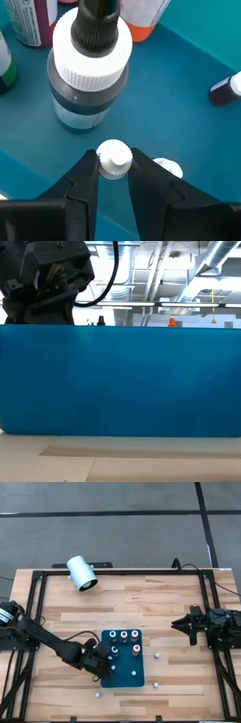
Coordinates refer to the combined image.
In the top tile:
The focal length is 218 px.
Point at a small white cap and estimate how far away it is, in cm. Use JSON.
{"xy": [113, 159], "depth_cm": 9.5}
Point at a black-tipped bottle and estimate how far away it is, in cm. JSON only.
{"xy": [90, 73], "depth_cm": 7.3}
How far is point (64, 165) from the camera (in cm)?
15.9
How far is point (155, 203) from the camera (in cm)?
6.6
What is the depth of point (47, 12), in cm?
13.2
